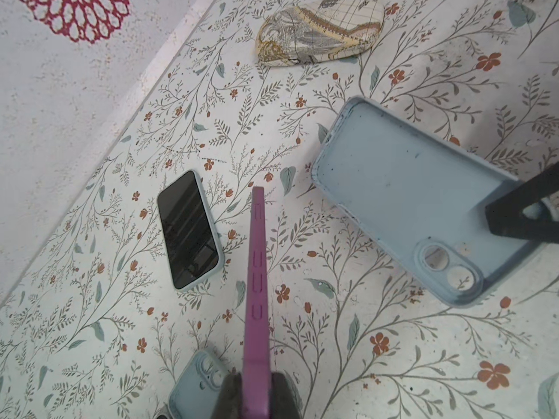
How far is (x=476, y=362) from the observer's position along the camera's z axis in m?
0.213

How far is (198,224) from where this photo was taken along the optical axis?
1.164ft

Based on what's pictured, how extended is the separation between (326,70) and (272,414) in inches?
14.21

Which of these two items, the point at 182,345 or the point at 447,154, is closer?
the point at 447,154

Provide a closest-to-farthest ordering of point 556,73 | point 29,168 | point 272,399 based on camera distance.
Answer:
point 272,399, point 556,73, point 29,168

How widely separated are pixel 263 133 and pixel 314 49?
107 millimetres

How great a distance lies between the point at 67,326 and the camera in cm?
41.1

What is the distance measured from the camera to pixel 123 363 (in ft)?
1.129

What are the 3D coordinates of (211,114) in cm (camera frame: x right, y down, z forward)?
(-10.3, -13.1, 42.9)

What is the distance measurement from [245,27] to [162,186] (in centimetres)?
26.7

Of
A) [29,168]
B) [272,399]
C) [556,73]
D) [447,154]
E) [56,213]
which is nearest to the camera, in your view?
[272,399]

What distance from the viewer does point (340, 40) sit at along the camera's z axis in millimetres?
336

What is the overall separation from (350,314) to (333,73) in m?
0.259

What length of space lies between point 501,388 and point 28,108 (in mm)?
665

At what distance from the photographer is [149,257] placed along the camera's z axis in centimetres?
38.7

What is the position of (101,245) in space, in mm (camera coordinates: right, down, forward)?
(-285, 54, 439)

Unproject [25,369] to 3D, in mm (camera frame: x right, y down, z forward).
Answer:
(-406, 239, 420)

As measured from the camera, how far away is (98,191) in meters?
0.491

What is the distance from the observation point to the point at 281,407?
2.85 inches

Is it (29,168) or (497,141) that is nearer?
(497,141)

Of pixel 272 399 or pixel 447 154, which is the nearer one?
pixel 272 399

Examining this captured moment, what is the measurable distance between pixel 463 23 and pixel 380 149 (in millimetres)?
188

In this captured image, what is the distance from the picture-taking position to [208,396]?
0.281m
